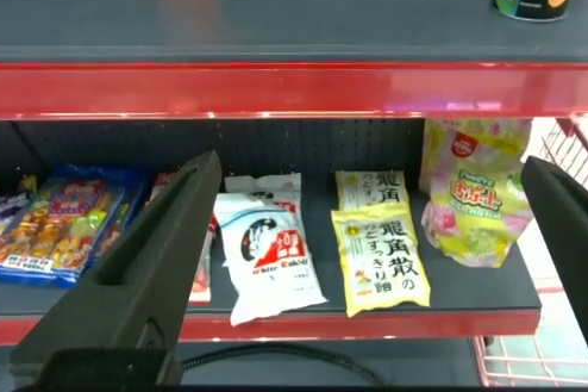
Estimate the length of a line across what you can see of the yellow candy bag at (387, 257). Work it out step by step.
Physical size ≈ 11.6 cm
Opposite edges: (340, 264), (417, 253)
Size in pixels = √((417 − 340)² + (264 − 253)²) = 78 px
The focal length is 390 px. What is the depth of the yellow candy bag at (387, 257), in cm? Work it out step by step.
Depth = focal length × physical size ÷ size in pixels = 390 × 11.6 ÷ 78 = 58.0 cm
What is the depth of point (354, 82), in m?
0.28
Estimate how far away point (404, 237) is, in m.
0.61
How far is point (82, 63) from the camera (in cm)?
27.3
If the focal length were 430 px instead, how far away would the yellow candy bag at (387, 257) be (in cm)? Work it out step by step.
Depth = focal length × physical size ÷ size in pixels = 430 × 11.6 ÷ 78 = 63.9 cm
